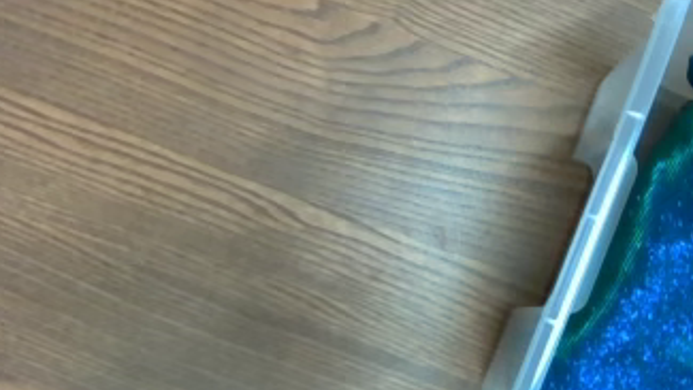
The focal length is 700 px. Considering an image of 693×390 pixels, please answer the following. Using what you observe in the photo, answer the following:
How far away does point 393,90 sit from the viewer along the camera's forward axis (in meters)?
0.44

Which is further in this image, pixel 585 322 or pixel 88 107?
pixel 88 107

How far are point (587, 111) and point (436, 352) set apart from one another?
0.18 meters

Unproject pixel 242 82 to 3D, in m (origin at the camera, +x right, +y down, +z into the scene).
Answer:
(-0.063, -0.069, 0.444)

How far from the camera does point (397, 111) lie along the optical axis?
0.44 m

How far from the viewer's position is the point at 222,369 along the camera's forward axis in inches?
17.02

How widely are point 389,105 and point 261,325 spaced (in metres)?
0.16

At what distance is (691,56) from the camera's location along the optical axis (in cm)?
37.2

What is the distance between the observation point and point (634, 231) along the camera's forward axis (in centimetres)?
31.8

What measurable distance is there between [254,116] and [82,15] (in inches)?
4.76

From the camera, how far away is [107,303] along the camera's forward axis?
1.431 feet

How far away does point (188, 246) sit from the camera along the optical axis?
43.7 centimetres

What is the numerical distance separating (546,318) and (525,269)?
0.14 metres

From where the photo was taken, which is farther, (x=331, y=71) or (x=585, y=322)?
(x=331, y=71)

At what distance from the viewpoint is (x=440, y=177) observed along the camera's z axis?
43.8 centimetres

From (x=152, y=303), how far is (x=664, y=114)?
1.061ft

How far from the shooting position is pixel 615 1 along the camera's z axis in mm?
444

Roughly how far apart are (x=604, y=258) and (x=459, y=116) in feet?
0.48

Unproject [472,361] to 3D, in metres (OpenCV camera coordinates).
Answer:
(0.080, 0.106, 0.430)

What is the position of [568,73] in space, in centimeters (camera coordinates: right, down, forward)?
(14.4, -7.9, 44.1)
